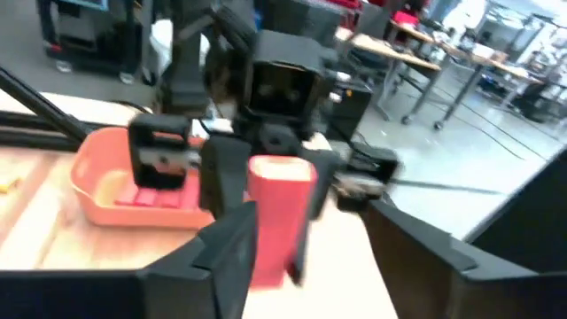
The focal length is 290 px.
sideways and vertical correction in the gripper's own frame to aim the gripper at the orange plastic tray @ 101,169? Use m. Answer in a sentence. The in-plane displacement from the gripper axis to the orange plastic tray @ 101,169 amounts to 0.292 metres to the left and 0.108 metres down.
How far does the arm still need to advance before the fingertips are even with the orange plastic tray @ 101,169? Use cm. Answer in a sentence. To be level with the orange plastic tray @ 101,169, the gripper must still advance 30.6 centimetres.
